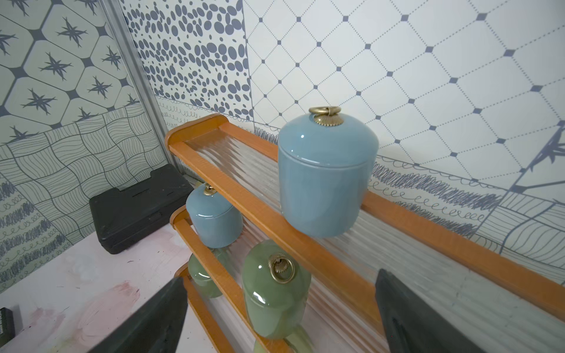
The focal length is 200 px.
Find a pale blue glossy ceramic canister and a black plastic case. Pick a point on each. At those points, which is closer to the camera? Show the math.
Pale blue glossy ceramic canister: at (328, 146), depth ~ 13.0 cm
Black plastic case: at (130, 212), depth ~ 50.3 cm
Compare the depths: 13.0 < 50.3
Closer to the camera: pale blue glossy ceramic canister
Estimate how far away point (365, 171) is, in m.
0.136
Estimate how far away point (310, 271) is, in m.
0.152
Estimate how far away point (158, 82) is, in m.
0.551
